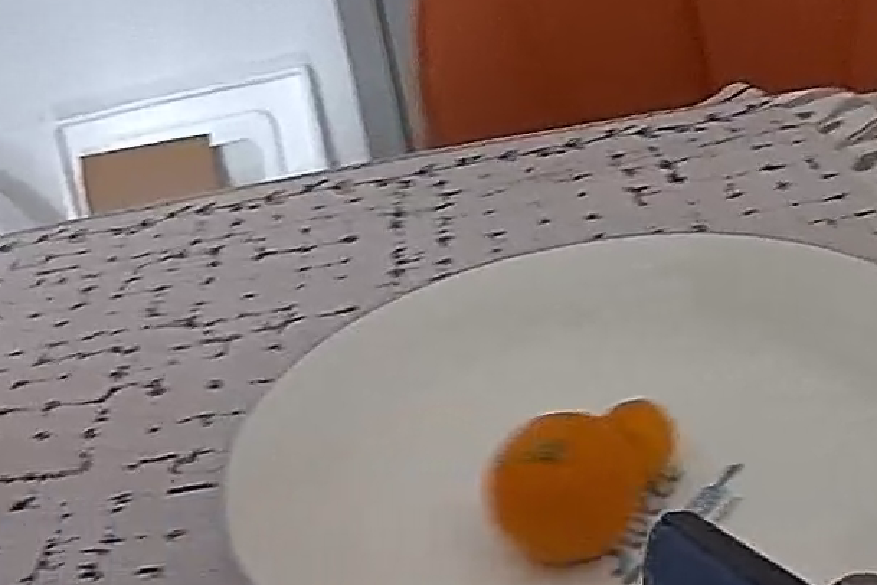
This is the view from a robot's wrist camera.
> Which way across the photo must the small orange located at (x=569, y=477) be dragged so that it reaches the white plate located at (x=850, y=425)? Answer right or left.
right
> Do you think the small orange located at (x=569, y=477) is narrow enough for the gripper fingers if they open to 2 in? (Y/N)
Y
